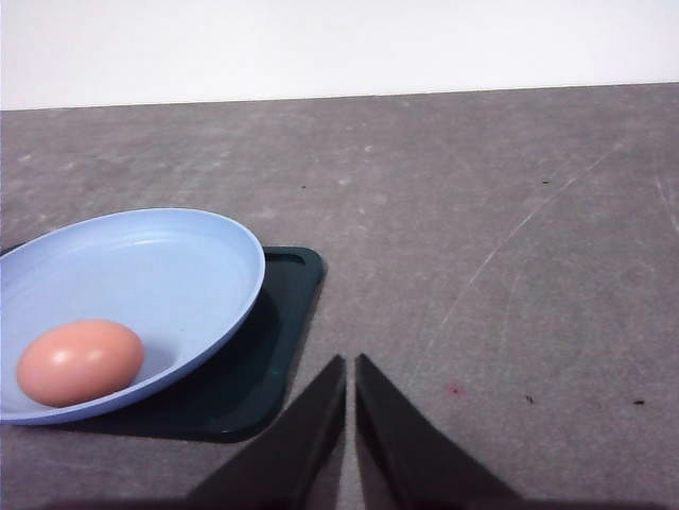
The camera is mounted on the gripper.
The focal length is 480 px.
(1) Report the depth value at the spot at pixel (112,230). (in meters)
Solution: 0.372 meters
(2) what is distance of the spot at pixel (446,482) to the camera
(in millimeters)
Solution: 69 millimeters
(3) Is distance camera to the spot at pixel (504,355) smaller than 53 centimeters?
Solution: Yes
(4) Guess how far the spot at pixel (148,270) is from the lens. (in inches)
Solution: 13.9 inches
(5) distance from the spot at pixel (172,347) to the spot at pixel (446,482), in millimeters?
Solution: 251 millimeters
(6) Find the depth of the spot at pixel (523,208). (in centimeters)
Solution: 40.6 centimeters
